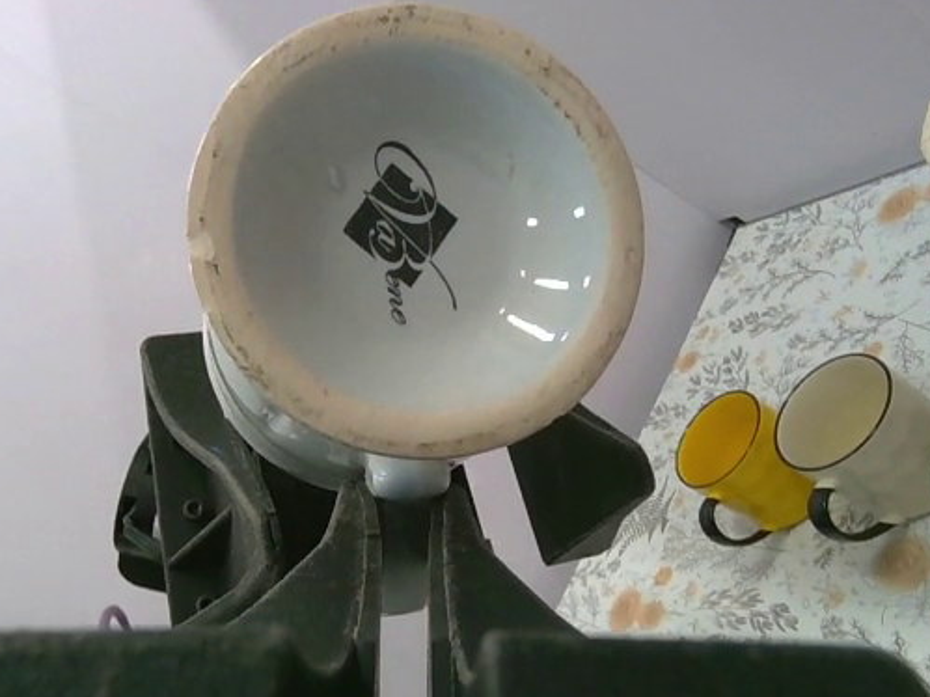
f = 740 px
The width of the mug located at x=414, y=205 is 63 millimetres.
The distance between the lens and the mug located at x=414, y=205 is 109 millimetres.
